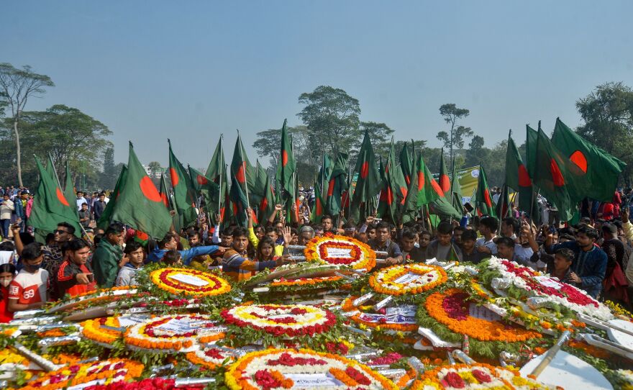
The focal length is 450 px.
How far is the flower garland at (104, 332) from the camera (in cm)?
373.2
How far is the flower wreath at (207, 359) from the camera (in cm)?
332.6
